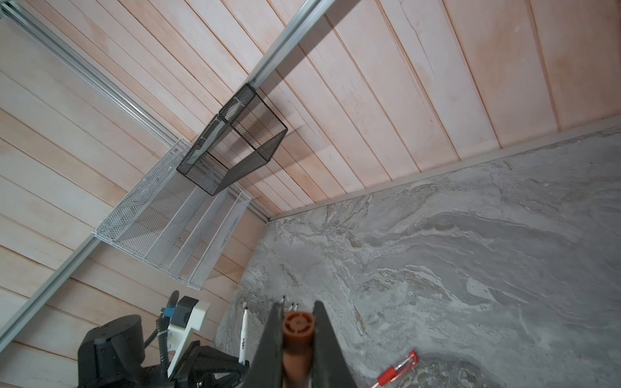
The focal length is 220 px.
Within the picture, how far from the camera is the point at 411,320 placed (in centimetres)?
33.2

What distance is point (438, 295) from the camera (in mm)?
326

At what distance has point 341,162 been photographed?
23.84 inches

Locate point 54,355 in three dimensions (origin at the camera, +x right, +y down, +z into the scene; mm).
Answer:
(-584, 367, 517)

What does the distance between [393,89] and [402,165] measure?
0.179 m

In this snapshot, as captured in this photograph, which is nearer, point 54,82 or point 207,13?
point 207,13

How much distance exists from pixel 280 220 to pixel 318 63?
0.570 m

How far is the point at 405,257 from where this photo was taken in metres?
0.399

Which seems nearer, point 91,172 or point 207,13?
point 207,13

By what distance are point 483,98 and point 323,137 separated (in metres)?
0.322

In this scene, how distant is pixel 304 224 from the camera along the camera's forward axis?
0.723m

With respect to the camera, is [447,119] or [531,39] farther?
[447,119]

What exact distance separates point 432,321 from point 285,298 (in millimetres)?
353

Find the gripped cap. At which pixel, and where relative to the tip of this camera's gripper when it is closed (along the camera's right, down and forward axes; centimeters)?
[299, 324], offset (0.0, -0.7, -1.9)

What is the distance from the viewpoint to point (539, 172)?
32.6 centimetres

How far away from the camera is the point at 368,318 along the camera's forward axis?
1.250 feet

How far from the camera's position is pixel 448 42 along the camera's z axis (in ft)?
1.090

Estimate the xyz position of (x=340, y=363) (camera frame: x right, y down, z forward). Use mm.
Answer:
(12, 47, 64)
